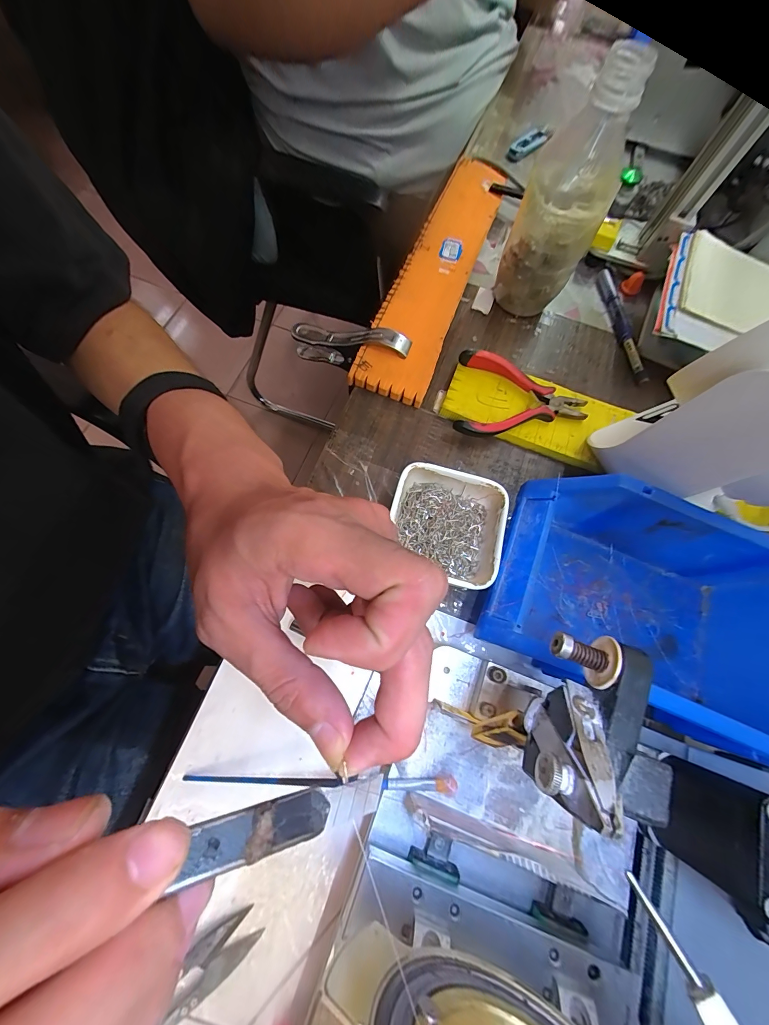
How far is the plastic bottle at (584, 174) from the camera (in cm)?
29.2
